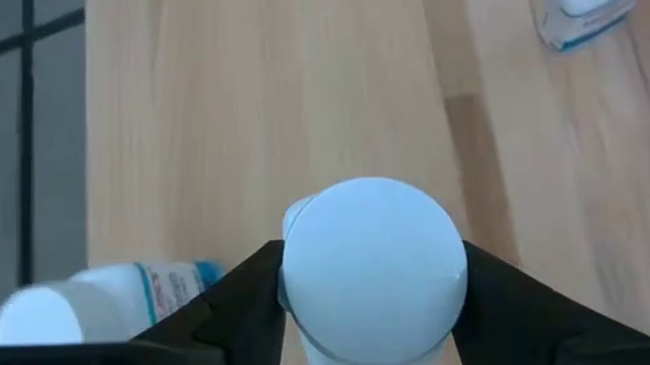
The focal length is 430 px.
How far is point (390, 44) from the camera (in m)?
0.19
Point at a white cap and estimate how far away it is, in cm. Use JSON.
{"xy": [374, 262], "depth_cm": 9.0}
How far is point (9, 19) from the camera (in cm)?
173.7
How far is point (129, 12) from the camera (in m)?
0.25
